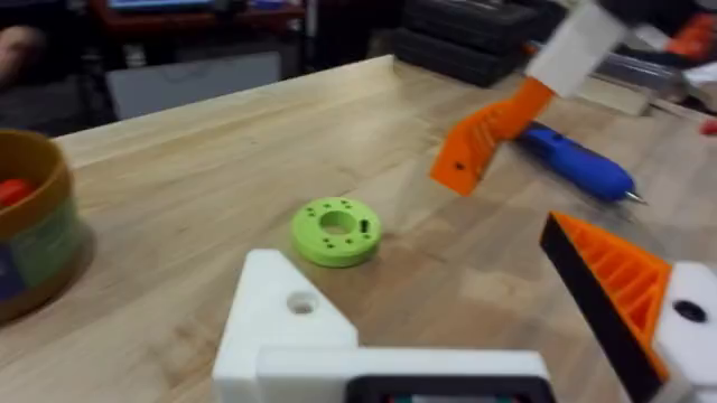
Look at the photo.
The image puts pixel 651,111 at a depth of 775 millimeters.
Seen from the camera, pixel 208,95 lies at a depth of 1540 millimeters.
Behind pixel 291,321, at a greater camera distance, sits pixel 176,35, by 1201 millimeters.
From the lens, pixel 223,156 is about 523 millimeters away.
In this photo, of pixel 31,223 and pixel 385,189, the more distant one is pixel 385,189.
